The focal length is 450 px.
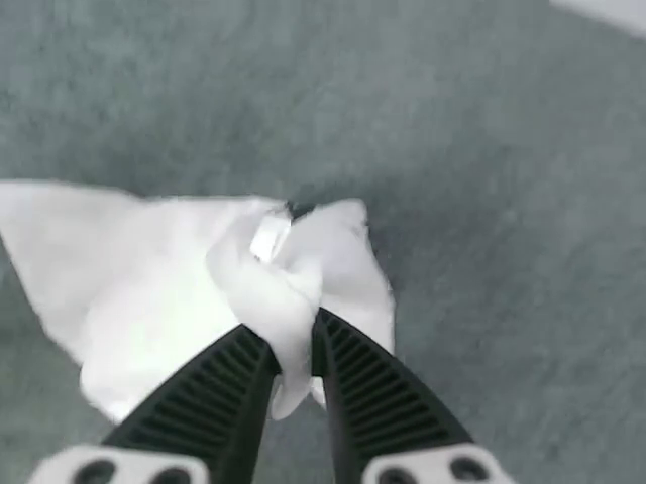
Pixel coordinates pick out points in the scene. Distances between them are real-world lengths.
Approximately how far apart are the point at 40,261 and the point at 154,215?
77 mm

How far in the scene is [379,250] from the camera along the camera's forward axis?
1.075 feet

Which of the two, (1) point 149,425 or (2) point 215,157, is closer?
(1) point 149,425

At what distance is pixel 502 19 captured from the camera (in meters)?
0.370

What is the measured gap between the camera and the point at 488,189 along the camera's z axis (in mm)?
348

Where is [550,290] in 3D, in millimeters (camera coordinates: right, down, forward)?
(166, 37, 347)

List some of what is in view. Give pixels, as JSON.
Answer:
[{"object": "white shirt", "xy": [203, 292]}]

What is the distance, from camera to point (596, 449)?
13.29 inches

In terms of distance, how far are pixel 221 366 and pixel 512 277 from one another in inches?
11.35

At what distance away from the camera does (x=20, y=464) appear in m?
0.273

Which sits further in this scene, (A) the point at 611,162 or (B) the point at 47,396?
(A) the point at 611,162

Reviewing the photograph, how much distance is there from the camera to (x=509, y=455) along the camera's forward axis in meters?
0.327

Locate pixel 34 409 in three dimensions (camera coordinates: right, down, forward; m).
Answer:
(-0.182, 0.103, 0.278)

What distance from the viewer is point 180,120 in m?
0.315

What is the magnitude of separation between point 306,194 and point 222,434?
24.9 cm

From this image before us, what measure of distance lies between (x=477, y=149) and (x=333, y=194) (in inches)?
4.71

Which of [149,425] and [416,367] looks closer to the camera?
[149,425]

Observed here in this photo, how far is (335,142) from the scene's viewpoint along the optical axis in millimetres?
333
